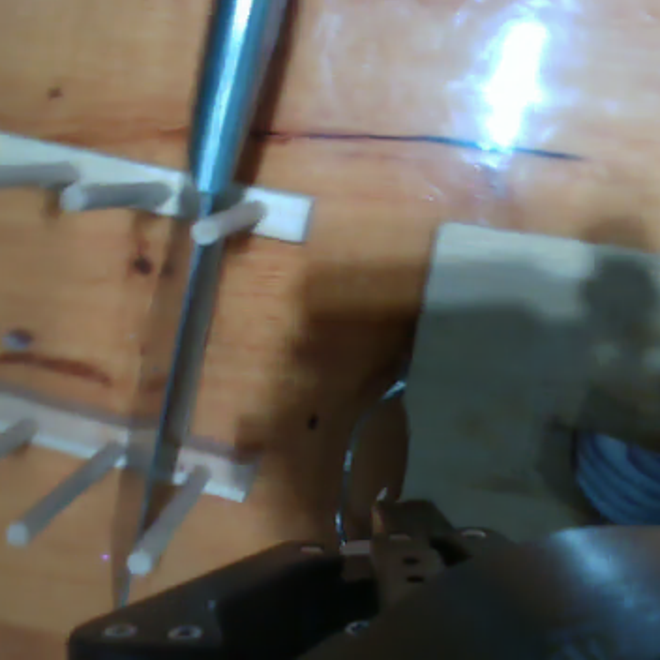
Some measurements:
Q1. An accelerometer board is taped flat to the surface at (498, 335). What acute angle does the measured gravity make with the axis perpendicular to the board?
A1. Roughly 1°

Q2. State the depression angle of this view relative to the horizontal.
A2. Roughly 79°

